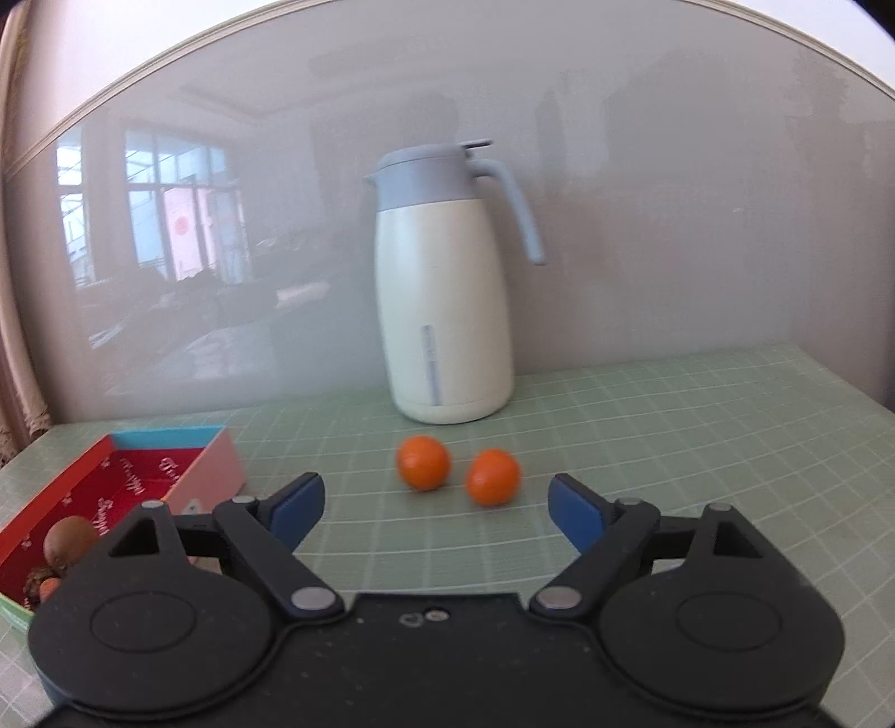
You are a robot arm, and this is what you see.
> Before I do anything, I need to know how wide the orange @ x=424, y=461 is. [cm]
4.0 cm
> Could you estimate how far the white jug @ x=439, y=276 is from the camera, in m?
0.359 m
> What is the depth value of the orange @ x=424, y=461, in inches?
11.7 in
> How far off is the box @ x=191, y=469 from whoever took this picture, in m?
0.263 m
